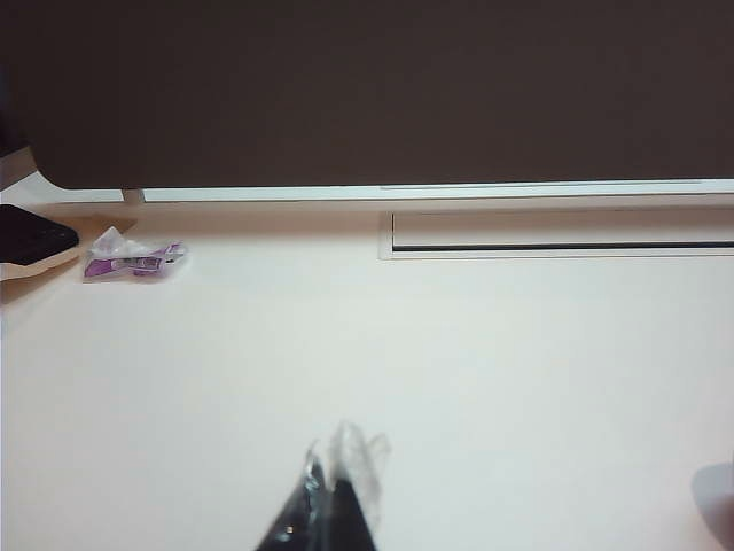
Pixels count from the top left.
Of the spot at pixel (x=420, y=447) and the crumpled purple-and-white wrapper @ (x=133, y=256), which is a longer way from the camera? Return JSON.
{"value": "crumpled purple-and-white wrapper @ (x=133, y=256)"}
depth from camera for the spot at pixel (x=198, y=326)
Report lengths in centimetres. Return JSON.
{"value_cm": 41.5}
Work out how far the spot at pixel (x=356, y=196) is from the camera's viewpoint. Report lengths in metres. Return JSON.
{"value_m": 0.641}
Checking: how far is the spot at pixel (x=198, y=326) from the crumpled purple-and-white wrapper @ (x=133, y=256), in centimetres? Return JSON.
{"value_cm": 13.7}
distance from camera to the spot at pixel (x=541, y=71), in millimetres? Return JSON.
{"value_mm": 540}
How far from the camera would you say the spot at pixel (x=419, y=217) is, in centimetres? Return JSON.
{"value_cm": 59.0}
